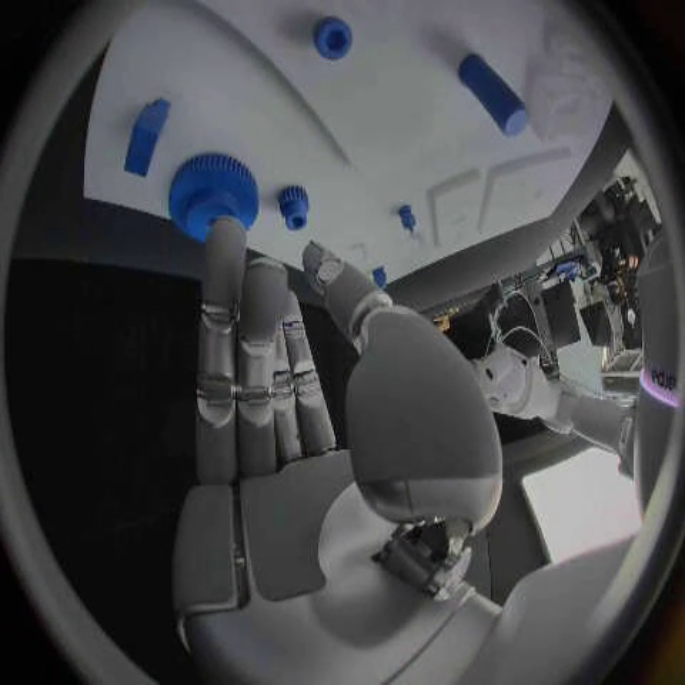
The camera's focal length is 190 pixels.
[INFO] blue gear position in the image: (214,193)
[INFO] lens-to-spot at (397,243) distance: 22 cm
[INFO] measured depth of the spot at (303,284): 27 cm
